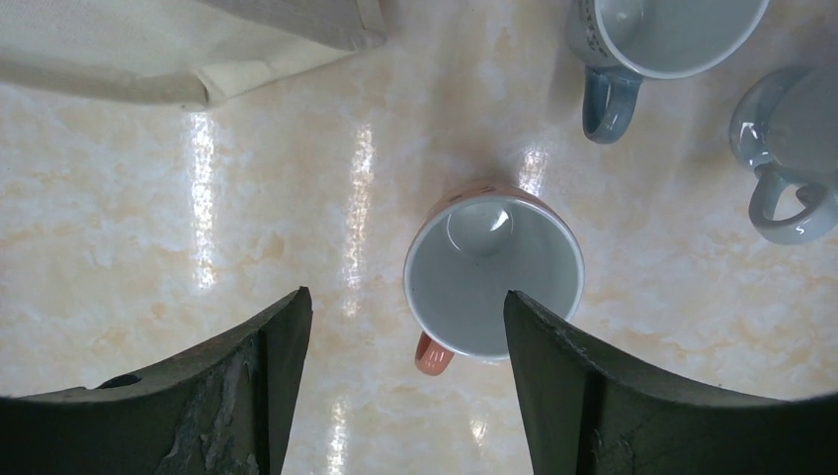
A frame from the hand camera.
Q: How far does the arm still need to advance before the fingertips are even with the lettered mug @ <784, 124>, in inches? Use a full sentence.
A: Measured along the approach axis, the fingertips are short of the lettered mug @ <784, 124> by 4.2 in.
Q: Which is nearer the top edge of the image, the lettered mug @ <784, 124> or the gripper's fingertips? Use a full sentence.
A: The lettered mug @ <784, 124> is closer to the top edge than the gripper's fingertips.
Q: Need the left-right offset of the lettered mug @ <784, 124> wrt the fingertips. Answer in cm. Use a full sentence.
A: To line the gripper up with the lettered mug @ <784, 124>, it needs to move 19.3 cm to the right.
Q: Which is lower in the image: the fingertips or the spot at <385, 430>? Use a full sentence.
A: In the image, the spot at <385, 430> appears lower than the fingertips.
